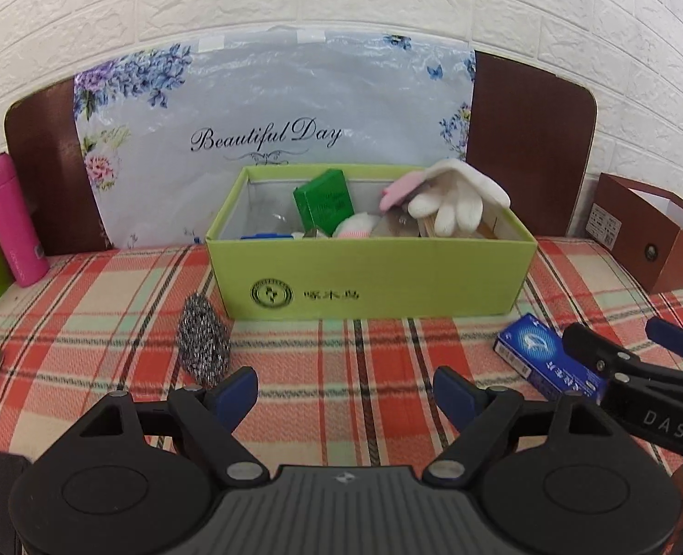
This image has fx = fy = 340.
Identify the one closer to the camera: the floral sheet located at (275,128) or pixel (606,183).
The floral sheet located at (275,128).
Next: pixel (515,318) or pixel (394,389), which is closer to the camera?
Pixel (394,389).
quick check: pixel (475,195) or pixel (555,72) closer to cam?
Pixel (475,195).
